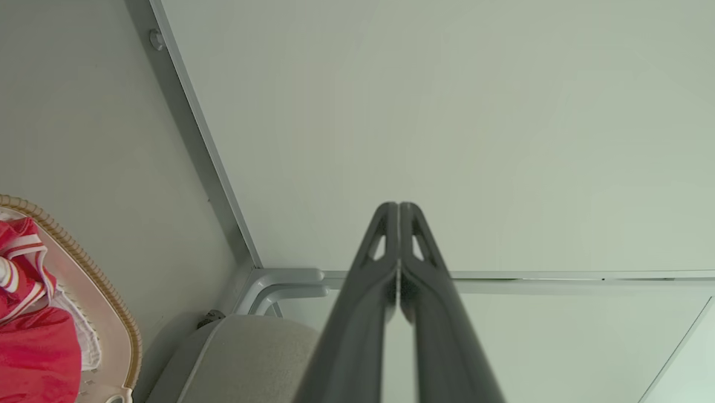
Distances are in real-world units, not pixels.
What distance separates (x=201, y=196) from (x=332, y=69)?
0.464 metres

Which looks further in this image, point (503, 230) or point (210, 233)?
point (210, 233)

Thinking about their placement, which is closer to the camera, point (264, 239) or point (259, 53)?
point (259, 53)

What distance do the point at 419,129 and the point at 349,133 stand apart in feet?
0.459

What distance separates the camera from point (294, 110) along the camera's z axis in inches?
28.32

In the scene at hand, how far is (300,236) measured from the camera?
0.896 meters

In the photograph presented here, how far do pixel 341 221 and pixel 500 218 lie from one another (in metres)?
0.363

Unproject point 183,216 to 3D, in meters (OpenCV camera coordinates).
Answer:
(-0.384, 0.033, 0.833)

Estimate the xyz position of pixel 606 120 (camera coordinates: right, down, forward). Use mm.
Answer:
(455, -151, 624)

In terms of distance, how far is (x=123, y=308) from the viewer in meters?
0.458

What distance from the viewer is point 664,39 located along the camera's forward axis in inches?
21.06

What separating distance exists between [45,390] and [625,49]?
0.906 m

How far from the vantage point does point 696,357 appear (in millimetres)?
910

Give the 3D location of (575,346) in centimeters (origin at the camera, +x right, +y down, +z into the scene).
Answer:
(62.3, 41.3, 95.5)

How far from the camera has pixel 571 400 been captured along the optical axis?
1.103 m

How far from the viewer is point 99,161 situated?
2.053ft

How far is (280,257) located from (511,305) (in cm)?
62.1

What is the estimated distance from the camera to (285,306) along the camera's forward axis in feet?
3.425

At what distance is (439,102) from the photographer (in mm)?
674

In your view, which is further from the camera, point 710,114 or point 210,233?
point 210,233

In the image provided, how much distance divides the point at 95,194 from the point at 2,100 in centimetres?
18.0
